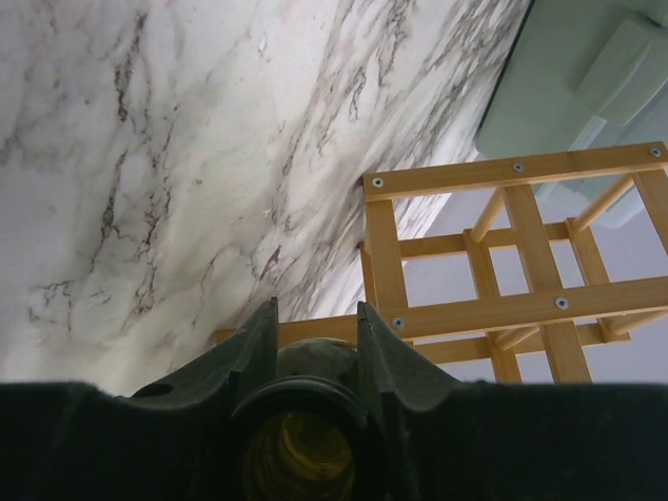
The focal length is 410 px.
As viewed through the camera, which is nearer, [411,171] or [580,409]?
[580,409]

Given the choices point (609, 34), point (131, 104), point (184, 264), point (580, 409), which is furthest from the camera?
point (609, 34)

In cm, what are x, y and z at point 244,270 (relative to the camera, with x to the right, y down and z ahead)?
(-5.3, 1.2, 24.5)

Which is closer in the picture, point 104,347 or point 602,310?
point 104,347

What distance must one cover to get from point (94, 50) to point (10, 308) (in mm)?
84

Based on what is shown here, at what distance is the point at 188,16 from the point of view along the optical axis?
0.119 metres

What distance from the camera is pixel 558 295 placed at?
0.263 metres

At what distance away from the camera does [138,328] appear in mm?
191

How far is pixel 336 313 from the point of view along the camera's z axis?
519 millimetres

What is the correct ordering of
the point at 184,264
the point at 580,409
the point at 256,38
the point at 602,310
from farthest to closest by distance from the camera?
the point at 602,310
the point at 184,264
the point at 256,38
the point at 580,409

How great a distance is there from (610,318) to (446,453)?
1.318 feet

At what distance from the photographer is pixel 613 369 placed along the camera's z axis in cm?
64.3

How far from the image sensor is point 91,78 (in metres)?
0.108

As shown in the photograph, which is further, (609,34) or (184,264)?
(609,34)

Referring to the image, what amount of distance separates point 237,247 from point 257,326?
0.115 meters

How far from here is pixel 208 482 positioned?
0.213ft

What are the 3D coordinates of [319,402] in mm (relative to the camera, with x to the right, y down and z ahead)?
(-4, 38, 104)

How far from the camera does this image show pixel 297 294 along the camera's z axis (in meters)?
0.349

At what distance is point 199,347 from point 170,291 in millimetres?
75

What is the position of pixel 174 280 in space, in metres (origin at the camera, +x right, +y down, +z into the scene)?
(-0.074, 0.014, 0.192)

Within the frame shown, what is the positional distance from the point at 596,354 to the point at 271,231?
64.0cm

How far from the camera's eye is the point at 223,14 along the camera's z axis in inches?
5.06

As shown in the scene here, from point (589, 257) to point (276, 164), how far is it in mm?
327
